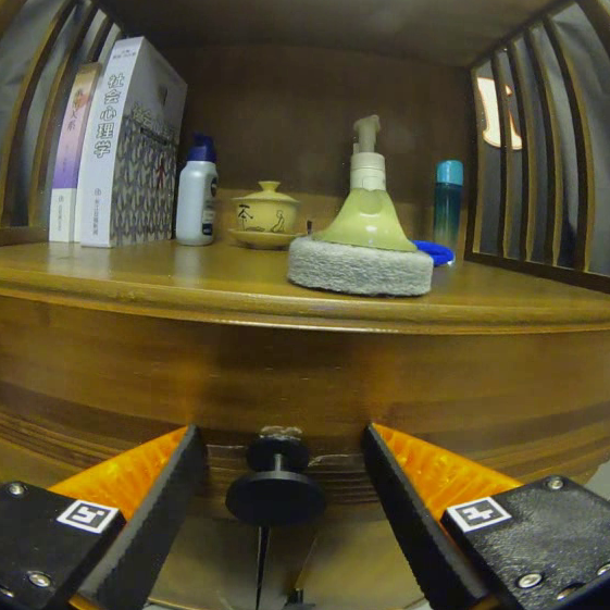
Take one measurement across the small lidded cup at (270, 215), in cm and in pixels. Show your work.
Actual span ~ 6.7 cm
Endpoints: (234, 215), (298, 215)
Span in pixels = 298 - 234 = 64 px
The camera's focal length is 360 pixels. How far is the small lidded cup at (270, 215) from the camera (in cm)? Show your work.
Distance = focal length * actual span / span in pixels = 360 * 6.7 / 64 = 37.7 cm
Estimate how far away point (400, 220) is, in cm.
47.4
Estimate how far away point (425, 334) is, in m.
0.138
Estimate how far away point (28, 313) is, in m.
0.141
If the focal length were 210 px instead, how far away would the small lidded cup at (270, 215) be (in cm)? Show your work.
Distance = focal length * actual span / span in pixels = 210 * 6.7 / 64 = 22.0 cm
